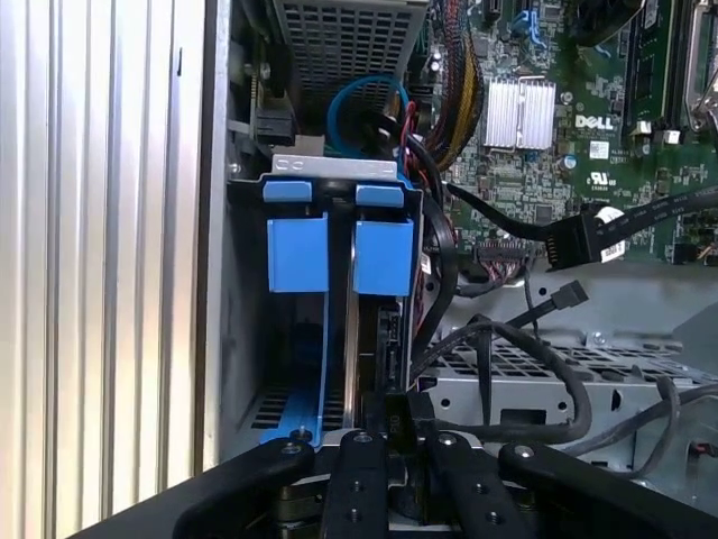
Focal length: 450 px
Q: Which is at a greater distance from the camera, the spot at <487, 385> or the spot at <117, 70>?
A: spot at <117, 70>
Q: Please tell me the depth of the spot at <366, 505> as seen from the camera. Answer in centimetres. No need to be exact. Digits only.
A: 8
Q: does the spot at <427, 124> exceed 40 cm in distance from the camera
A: No.
